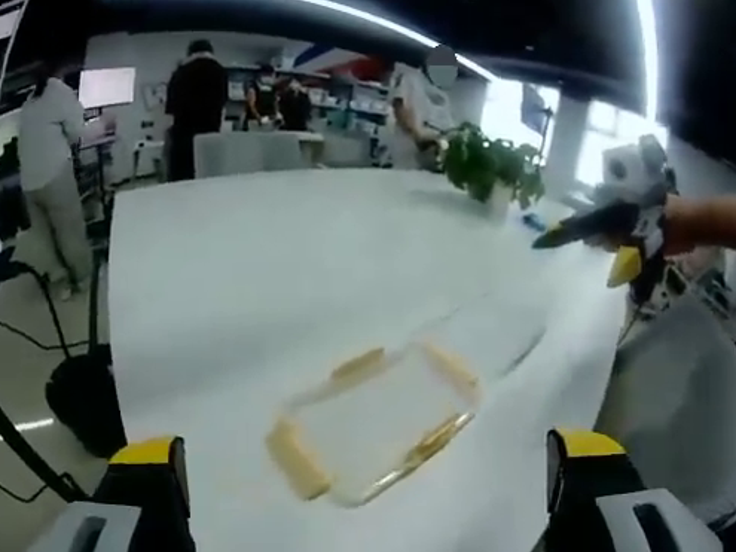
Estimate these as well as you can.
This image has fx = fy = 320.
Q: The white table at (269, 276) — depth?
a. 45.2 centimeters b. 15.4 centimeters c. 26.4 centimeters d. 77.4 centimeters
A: a
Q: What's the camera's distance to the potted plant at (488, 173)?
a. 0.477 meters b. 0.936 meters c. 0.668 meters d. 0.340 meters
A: b
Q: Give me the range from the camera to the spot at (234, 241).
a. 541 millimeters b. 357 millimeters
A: a
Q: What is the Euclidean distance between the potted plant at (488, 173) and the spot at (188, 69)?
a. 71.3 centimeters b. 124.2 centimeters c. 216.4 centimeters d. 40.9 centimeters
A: c
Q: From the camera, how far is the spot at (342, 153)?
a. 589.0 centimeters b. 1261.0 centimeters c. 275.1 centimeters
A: c
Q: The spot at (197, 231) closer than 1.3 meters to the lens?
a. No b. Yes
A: b
